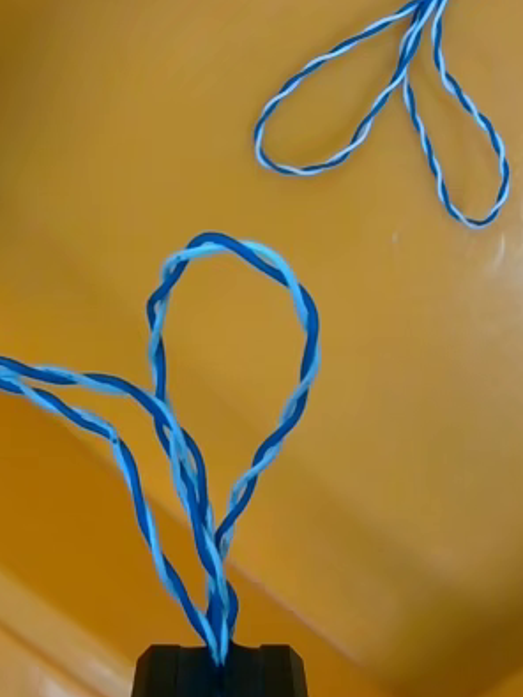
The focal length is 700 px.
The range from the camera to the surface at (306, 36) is 19 cm.
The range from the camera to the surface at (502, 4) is 19 cm.
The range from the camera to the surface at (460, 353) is 23 cm.
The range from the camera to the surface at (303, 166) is 21 cm.
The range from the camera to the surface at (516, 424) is 24 cm.
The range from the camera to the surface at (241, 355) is 23 cm.
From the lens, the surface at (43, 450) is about 22 cm away.
